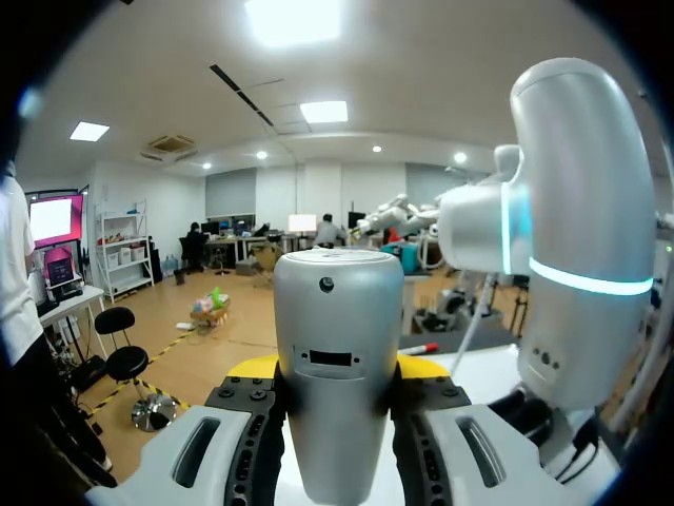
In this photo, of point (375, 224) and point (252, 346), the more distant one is point (252, 346).
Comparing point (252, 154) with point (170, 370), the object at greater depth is point (252, 154).
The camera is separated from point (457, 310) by 1.89 metres.
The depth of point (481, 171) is 4.31 metres.
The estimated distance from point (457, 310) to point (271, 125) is 3.52 metres.
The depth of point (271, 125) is 2.88 metres.
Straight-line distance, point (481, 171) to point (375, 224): 4.62 metres.
